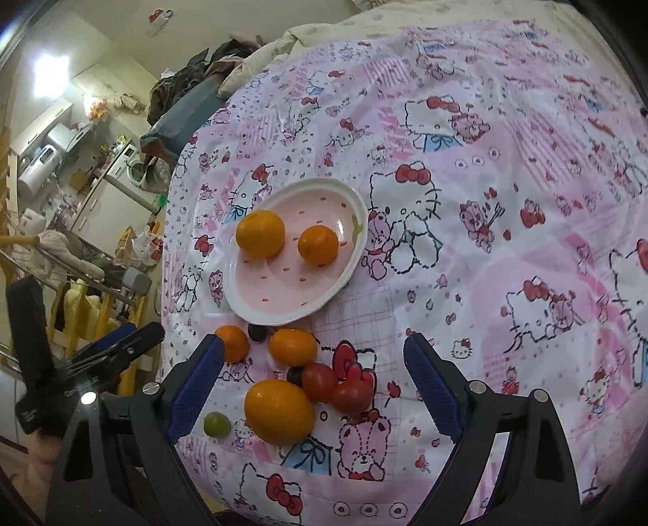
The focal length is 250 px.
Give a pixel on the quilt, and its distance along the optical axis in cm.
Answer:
[486, 202], 19.5 cm

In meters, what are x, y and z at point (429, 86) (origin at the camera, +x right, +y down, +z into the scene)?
(0.187, -0.297, 0.292)

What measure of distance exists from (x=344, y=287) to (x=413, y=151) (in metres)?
0.19

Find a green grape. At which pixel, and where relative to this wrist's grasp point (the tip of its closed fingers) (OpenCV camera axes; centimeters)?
[216,424], offset (-10.6, 13.0, 8.6)

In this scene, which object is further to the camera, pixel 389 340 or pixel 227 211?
pixel 227 211

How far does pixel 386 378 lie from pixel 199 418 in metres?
0.23

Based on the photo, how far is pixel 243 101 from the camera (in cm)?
54.5

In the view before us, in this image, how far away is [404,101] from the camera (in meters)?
0.32

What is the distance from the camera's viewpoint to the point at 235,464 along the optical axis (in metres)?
0.19

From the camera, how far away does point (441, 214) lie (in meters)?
0.21

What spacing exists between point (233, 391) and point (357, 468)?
0.533ft

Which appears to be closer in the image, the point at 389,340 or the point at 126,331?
the point at 389,340

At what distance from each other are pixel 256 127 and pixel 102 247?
2218mm

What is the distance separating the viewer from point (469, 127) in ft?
0.75

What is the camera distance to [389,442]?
148 mm

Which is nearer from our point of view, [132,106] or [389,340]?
[389,340]

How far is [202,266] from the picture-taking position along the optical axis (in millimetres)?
355

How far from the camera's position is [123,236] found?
1.75 metres

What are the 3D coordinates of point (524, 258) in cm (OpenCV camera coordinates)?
(18.3, -1.0, 16.0)

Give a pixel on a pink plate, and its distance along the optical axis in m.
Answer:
(259, 299), 0.290 m
